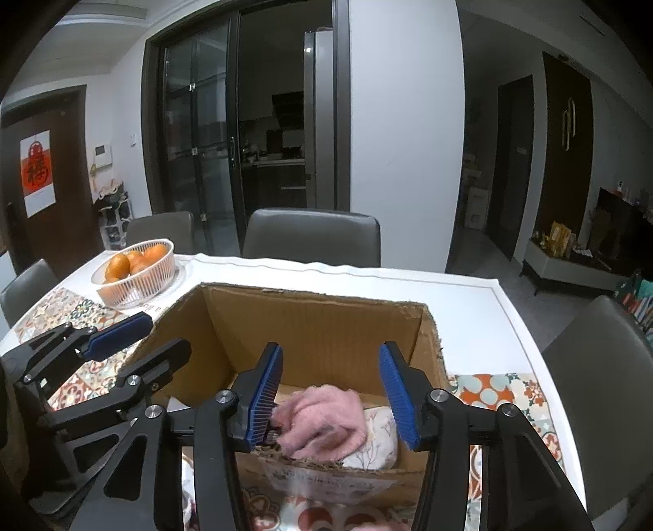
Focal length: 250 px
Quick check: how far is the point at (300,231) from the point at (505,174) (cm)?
296.6cm.
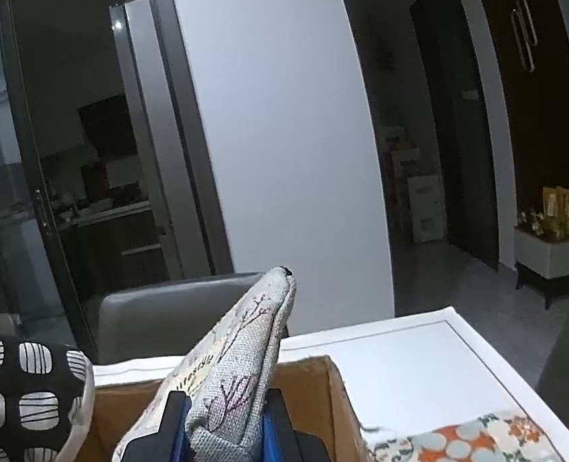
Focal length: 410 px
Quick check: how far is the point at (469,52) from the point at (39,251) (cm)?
279.9cm.
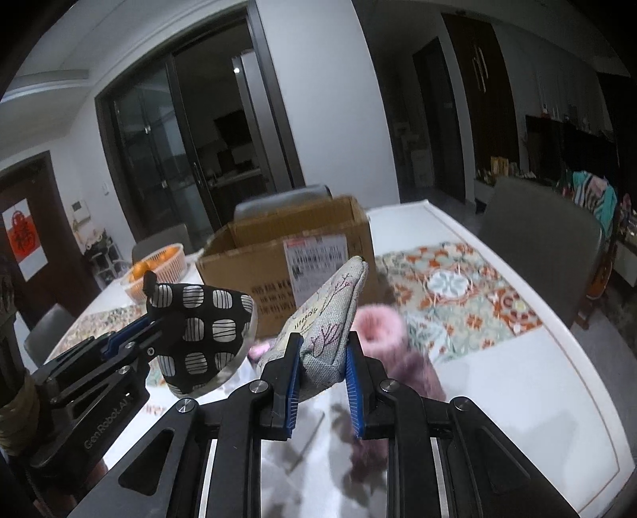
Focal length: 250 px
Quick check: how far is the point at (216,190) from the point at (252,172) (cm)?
65.7cm.
